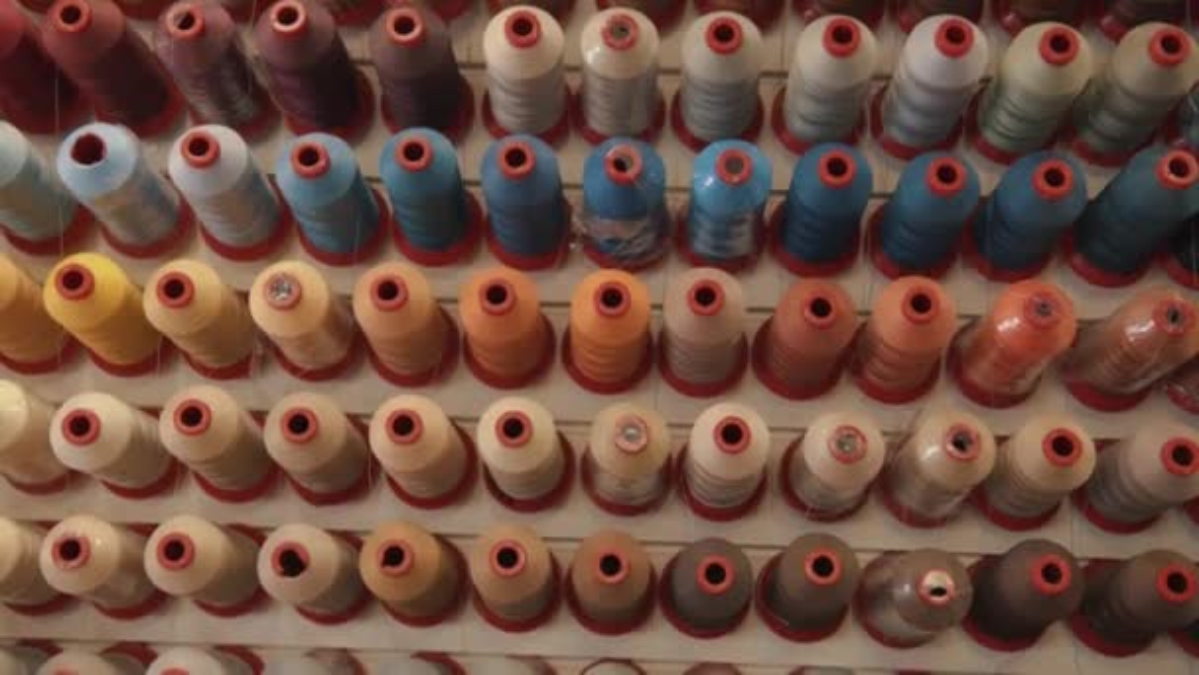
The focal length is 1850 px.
1. How far from the camera would you say the thread spool at column 929, row 87 is?
I'd estimate 5.0 ft.
2. Straight-line distance, the cream thread spool at column 111, row 445 to the surface at column 967, row 275?
It's about 2.4 ft.
3. depth of the brown thread spool at column 1014, row 344
That's 4.9 ft.
4. depth of the cream thread spool at column 111, row 445
About 5.0 ft.
